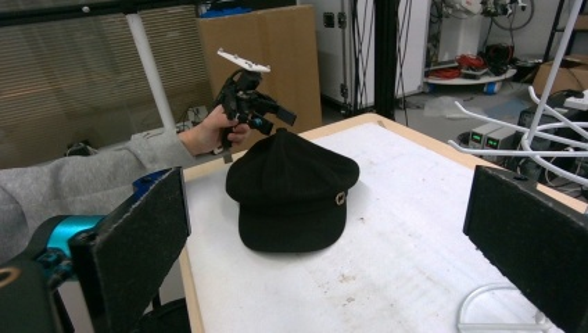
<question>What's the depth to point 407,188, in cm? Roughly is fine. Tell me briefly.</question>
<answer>From the lens, point 407,188 is about 52 cm away.</answer>
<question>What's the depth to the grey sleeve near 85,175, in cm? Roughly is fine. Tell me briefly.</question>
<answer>From the lens, the grey sleeve near 85,175 is about 45 cm away.</answer>
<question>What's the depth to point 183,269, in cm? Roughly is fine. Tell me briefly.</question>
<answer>From the lens, point 183,269 is about 43 cm away.</answer>
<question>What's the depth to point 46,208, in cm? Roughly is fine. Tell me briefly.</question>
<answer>From the lens, point 46,208 is about 41 cm away.</answer>
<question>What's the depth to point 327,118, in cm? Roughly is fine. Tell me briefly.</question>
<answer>From the lens, point 327,118 is about 261 cm away.</answer>
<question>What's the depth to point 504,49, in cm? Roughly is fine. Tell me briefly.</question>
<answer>From the lens, point 504,49 is about 301 cm away.</answer>
